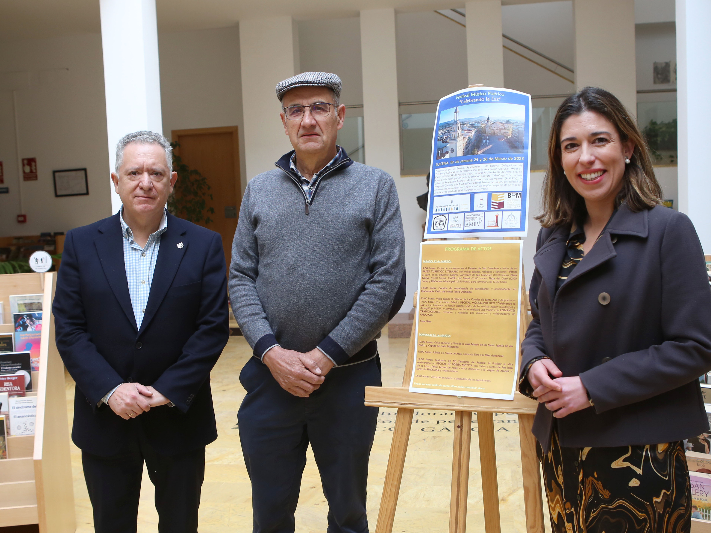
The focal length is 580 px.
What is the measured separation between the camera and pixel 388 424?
3949 millimetres

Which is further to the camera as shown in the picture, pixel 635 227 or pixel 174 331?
pixel 174 331

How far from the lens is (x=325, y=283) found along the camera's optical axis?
1802mm

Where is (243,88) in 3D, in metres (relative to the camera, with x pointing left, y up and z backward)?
(1.37, 2.17, -7.13)

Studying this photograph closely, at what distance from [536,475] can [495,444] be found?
1173 mm

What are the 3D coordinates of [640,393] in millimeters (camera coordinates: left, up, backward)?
(-609, -271, -1248)

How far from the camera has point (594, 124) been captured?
1380 mm

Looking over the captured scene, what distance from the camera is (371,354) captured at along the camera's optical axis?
1.92 metres

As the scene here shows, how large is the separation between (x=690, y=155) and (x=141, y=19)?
389 centimetres

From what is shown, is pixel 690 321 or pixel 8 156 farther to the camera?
pixel 8 156

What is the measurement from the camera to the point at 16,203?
8424 mm

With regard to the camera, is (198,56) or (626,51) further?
(198,56)

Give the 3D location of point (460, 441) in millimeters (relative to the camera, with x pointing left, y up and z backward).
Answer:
(-303, -507, -1694)

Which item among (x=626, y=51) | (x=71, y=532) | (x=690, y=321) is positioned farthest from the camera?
(x=626, y=51)

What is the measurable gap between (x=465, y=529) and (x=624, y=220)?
1.25 meters

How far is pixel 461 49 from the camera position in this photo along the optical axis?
9.63 m

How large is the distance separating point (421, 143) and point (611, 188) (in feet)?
21.9

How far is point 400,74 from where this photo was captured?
32.1 feet

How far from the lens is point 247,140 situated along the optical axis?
7219mm

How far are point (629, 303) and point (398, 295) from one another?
2.47 ft

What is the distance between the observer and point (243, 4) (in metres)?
6.56

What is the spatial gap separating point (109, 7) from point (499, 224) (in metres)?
3.72

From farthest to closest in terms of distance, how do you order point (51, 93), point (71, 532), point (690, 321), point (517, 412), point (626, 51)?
point (51, 93) > point (626, 51) > point (71, 532) > point (517, 412) > point (690, 321)
